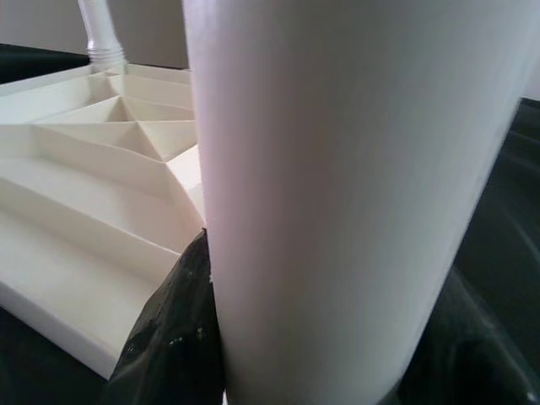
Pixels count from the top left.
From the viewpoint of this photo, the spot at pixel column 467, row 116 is 48 millimetres away.
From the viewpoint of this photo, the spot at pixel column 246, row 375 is 63 millimetres away.
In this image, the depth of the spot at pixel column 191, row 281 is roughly 65 millimetres.
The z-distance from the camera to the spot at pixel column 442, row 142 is 49 millimetres.
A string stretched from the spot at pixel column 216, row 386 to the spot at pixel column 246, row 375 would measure 6 millimetres.
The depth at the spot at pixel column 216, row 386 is 63 millimetres.
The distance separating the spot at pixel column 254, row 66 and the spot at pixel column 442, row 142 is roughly 29 millimetres.
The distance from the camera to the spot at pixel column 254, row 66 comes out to 49 millimetres.
